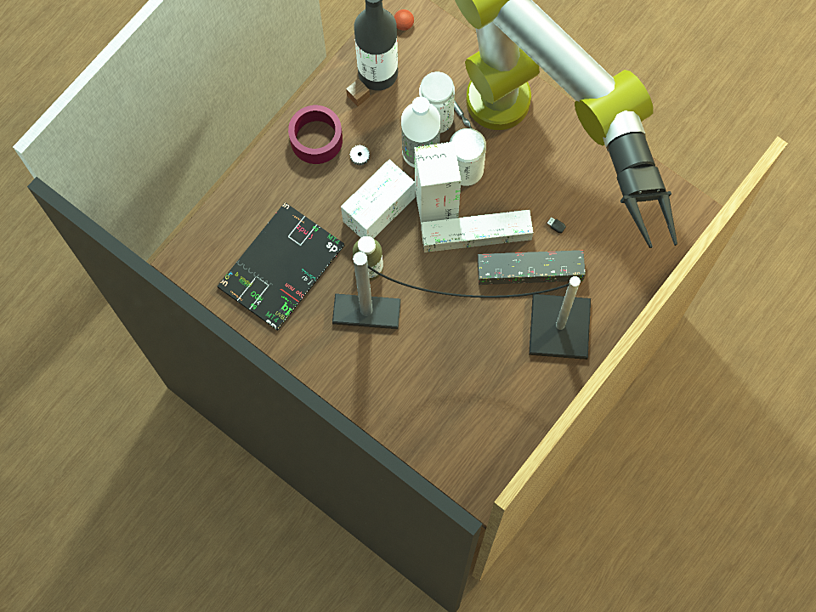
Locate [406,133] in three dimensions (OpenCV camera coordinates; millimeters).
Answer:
(-2, -306, 2623)

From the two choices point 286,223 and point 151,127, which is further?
point 151,127

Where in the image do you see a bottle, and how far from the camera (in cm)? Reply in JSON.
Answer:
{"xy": [419, 127], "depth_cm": 260.0}

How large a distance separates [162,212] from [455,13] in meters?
0.872

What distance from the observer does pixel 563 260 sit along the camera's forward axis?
2.663 m

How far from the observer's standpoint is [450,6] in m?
3.580

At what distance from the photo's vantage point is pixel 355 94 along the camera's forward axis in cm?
276.5

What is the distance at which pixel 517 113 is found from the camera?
2.747 metres

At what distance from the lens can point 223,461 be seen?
3265 mm

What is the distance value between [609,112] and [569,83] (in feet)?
0.272

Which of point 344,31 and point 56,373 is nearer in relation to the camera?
point 56,373

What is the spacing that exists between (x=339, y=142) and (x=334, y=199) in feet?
0.346

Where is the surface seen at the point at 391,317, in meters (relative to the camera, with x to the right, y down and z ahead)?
(-0.030, 0.021, 2.657)

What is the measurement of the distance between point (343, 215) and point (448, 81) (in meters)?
0.306

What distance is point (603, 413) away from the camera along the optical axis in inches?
119.91

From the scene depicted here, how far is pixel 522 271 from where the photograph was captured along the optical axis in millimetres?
2657

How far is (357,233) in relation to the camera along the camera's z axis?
2.710 meters

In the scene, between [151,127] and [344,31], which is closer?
[151,127]
